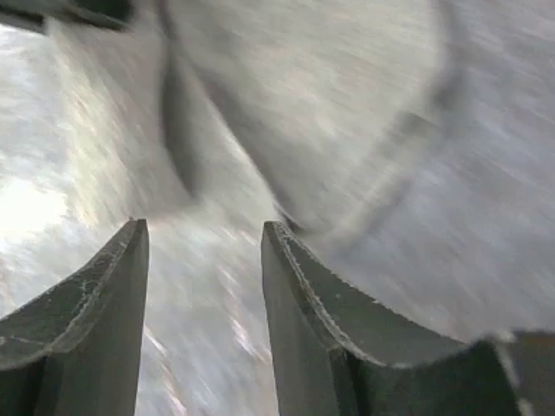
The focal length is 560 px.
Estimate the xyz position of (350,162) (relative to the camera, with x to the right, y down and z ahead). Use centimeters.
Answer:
(2.4, -1.5, 18.9)

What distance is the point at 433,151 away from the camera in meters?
0.181

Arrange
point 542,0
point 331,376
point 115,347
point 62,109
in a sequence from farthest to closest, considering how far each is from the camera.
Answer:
1. point 62,109
2. point 542,0
3. point 115,347
4. point 331,376

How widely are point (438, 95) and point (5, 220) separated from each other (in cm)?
18.1

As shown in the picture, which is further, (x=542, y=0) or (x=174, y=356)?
(x=174, y=356)

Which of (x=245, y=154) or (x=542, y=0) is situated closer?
(x=542, y=0)

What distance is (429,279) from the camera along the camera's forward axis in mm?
190

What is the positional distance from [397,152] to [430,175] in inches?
0.49

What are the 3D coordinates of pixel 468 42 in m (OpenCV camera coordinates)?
(0.057, -0.050, 0.172)

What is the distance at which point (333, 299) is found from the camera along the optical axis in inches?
3.86

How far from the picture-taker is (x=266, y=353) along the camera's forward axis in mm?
211

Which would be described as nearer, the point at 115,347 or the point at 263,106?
the point at 115,347

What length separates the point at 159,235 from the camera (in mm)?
213

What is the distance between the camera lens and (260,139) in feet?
0.641

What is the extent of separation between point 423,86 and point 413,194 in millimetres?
34

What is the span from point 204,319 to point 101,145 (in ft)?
0.254

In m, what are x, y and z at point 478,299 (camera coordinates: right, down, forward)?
(0.062, 0.028, 0.187)

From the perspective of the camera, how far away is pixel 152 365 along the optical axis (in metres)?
0.225

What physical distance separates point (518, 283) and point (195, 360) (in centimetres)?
11.7

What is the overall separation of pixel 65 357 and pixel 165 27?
15.3 centimetres

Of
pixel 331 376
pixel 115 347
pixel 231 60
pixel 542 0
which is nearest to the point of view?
pixel 331 376

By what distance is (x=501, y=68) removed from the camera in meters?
0.171

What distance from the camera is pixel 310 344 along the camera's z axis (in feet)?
0.282
